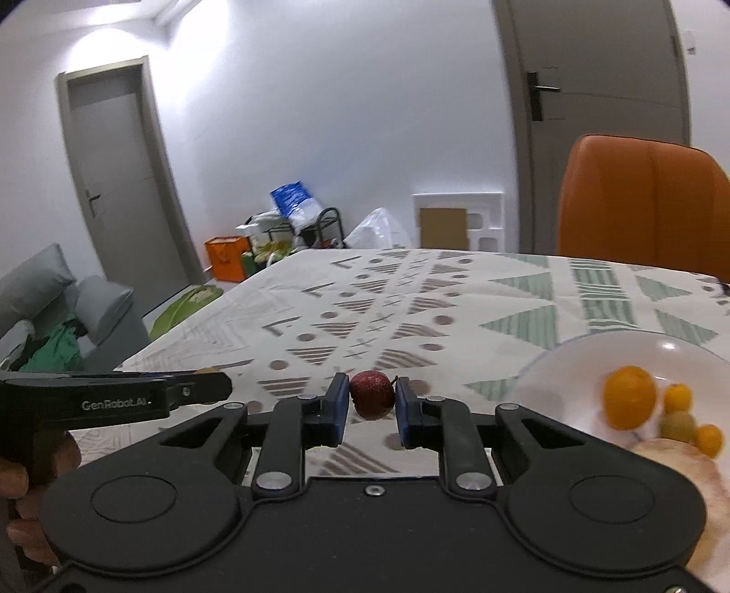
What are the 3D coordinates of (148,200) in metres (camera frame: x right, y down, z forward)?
(-1.800, -0.805, 2.197)

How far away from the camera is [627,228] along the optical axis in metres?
0.51

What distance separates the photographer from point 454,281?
1.254 ft

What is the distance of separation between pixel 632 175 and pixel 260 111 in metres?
2.05

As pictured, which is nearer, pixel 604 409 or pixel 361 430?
pixel 604 409

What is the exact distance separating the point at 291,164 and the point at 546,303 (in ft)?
6.40

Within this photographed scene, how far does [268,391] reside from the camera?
0.894 feet

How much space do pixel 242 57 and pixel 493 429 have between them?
95.27 inches

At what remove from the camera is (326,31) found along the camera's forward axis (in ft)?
4.58

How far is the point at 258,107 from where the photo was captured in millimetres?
1817

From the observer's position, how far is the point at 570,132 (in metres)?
1.19

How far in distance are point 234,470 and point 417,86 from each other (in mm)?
1724

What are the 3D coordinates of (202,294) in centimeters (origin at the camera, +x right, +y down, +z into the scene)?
(-133.1, -5.1, 239.7)

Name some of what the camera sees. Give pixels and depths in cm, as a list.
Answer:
- white round bowl (575,361): 19.8 cm
- small dark red fruit (372,395): 12.4 cm

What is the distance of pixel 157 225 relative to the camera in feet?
7.55

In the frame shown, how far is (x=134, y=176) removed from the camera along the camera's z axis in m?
2.04

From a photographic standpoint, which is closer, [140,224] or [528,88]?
[528,88]

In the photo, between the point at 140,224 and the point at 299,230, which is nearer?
the point at 299,230
